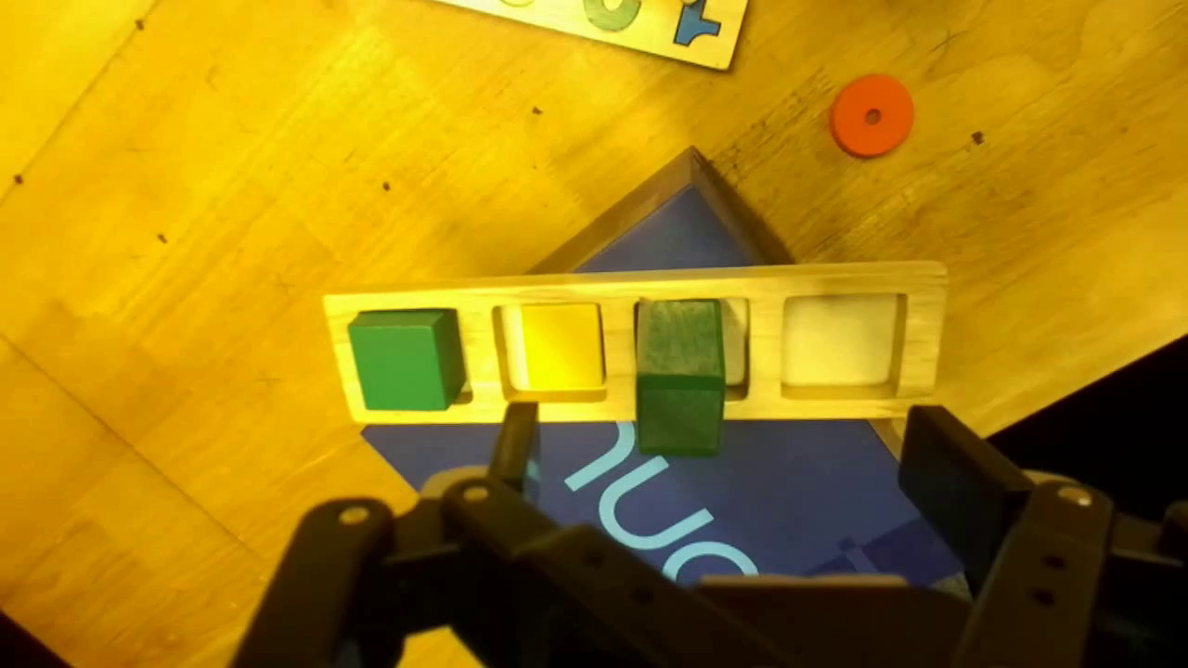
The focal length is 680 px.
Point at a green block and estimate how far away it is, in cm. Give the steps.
Location: (406, 363)
Endpoints: (355, 364), (462, 357)
Span in pixels = √((462 − 355)² + (364 − 357)²) = 107 px
Real span ≈ 3.6 cm
Depth = focal length × real span / span in pixels = 680 × 3.6 / 107 = 22.9 cm
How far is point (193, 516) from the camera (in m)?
0.472
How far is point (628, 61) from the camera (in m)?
0.329
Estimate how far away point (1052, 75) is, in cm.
31.0
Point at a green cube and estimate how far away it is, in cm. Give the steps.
Location: (681, 376)
Endpoints: (681, 301), (681, 456)
Span in pixels = 456 − 301 = 155 px
Real span ≈ 4.8 cm
Depth = focal length × real span / span in pixels = 680 × 4.8 / 155 = 21.1 cm
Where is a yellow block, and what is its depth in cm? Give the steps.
Location: (564, 345)
Endpoints: (508, 350), (602, 345)
Span in pixels = √((602 − 508)² + (350 − 345)²) = 94 px
Real span ≈ 3.3 cm
Depth = focal length × real span / span in pixels = 680 × 3.3 / 94 = 23.9 cm
